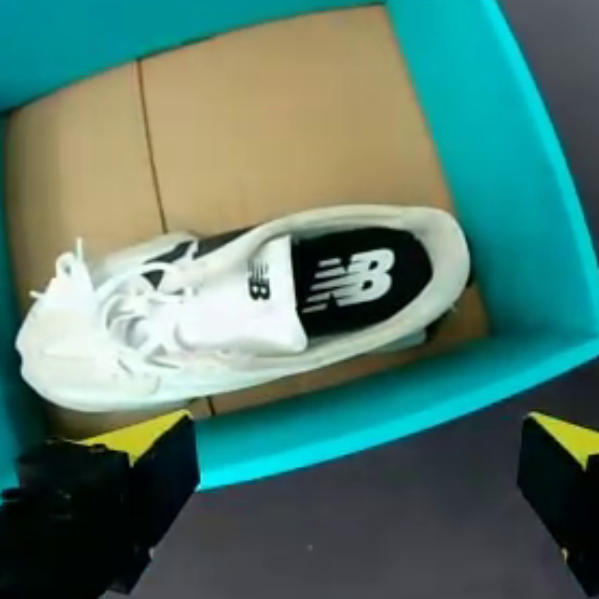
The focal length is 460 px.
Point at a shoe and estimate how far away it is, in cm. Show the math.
Position in the image: (184, 317)
Endpoints: (232, 233), (254, 384)
Apparent span = sqrt((254 - 232)^2 + (384 - 233)^2) = 153 px
Actual span: about 7.3 cm
Depth = focal length * actual span / apparent span = 460 * 7.3 / 153 = 21.9 cm
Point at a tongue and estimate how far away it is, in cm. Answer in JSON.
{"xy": [240, 309], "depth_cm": 20.3}
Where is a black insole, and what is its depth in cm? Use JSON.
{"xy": [356, 276], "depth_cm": 27.2}
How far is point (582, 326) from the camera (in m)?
0.206
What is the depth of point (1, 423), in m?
0.220
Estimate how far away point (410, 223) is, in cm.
22.6
